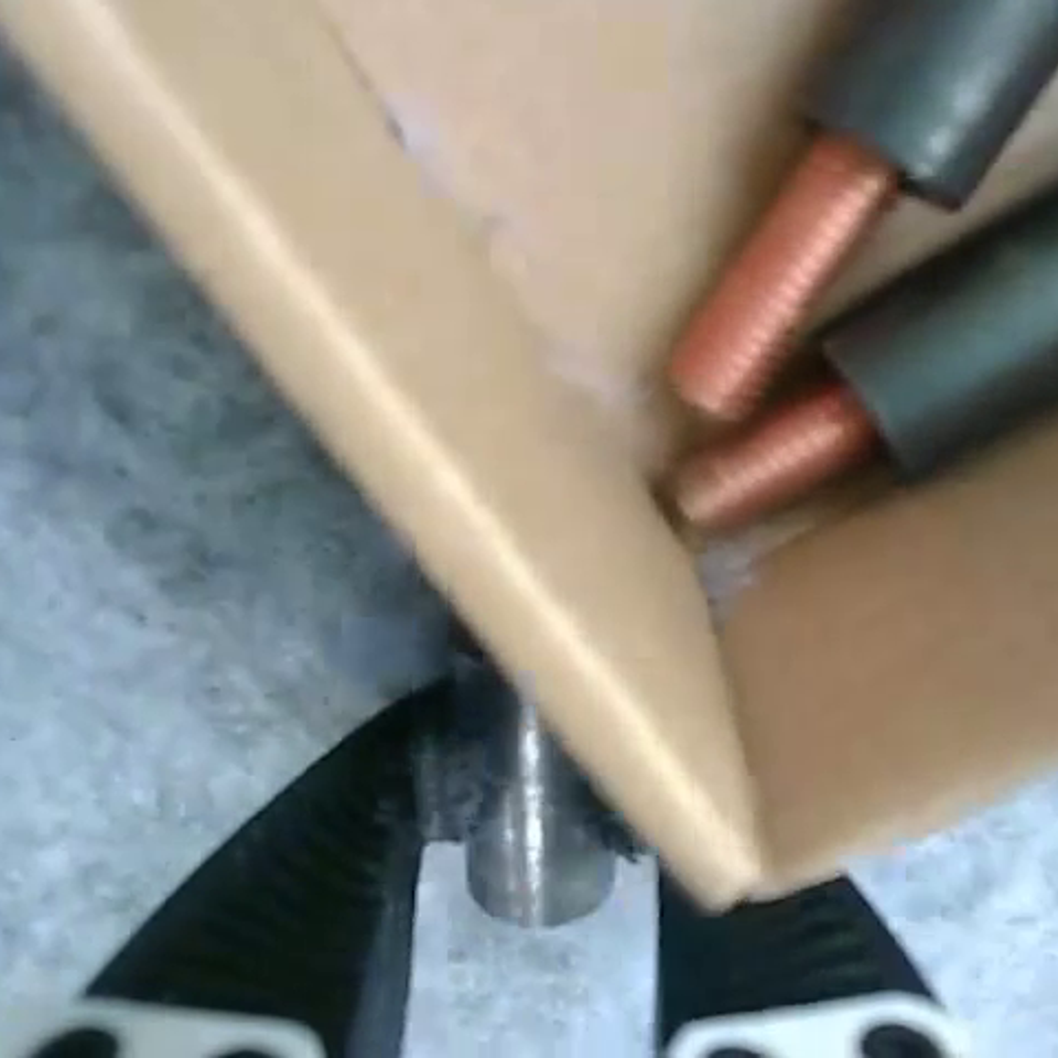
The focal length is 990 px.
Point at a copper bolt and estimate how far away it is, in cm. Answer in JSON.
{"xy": [741, 336], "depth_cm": 8.5}
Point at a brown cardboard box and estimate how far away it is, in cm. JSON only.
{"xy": [488, 197], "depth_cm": 8.8}
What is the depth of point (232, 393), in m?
0.097
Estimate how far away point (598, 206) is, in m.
0.088
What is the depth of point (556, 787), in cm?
10.2
